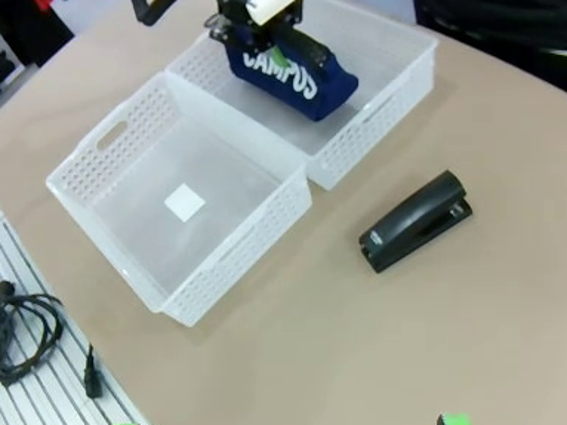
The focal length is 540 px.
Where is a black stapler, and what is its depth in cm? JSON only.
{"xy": [435, 209], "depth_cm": 49.4}
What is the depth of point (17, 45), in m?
1.83
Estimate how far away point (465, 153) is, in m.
0.56
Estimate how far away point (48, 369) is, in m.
0.78
